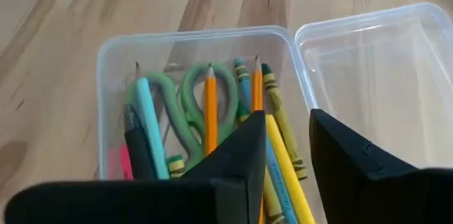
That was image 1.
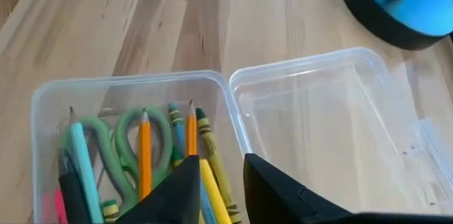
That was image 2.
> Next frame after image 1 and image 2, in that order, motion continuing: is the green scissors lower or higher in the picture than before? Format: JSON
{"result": "lower"}
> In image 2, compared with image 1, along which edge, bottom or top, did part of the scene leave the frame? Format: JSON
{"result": "bottom"}
